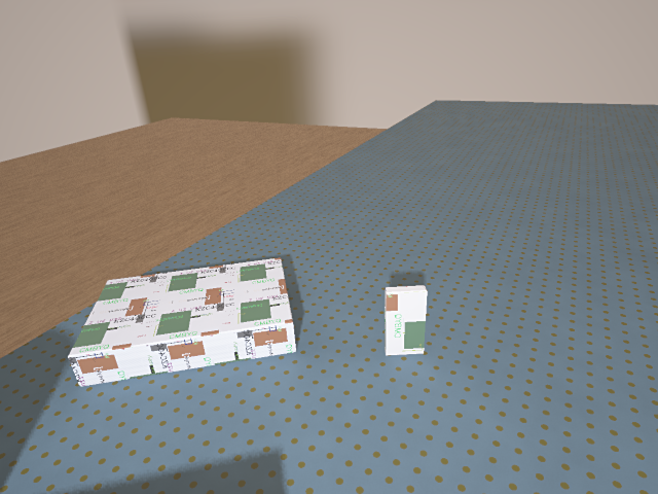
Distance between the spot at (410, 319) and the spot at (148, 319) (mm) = 218
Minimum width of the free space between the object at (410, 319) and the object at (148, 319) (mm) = 74
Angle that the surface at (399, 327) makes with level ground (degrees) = 90
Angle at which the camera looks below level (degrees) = 27
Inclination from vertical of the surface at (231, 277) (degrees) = 90
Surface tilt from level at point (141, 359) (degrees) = 90
